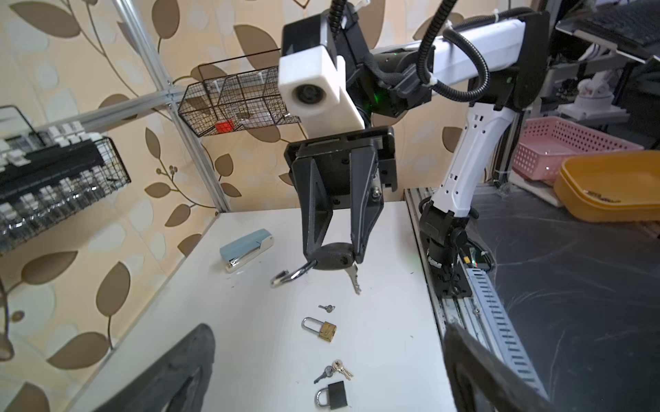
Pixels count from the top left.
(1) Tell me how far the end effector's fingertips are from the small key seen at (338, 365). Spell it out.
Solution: forty centimetres
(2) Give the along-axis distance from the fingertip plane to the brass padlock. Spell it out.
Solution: twenty-five centimetres
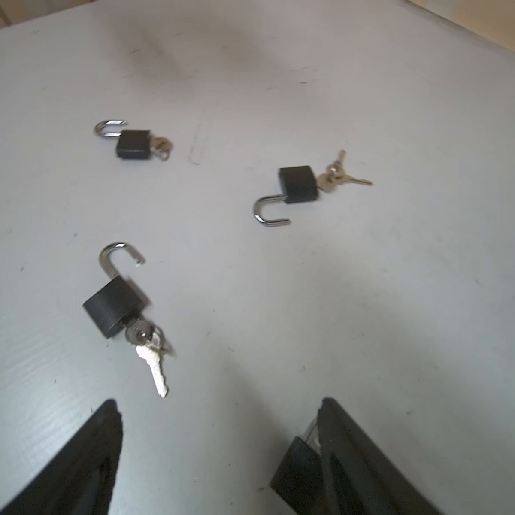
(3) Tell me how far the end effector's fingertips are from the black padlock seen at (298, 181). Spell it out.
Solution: twenty centimetres
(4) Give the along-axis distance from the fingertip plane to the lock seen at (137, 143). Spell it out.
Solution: twenty-two centimetres
